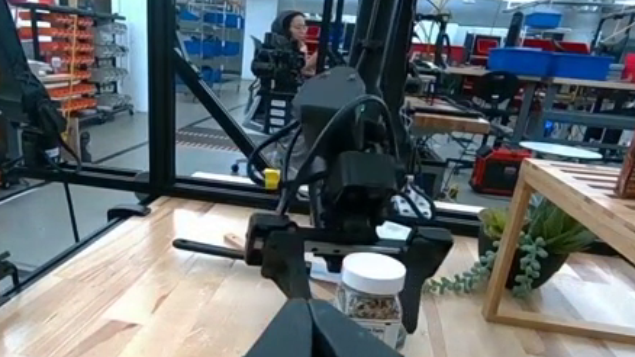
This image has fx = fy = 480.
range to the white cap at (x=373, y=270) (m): 0.327
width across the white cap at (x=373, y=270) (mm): 45
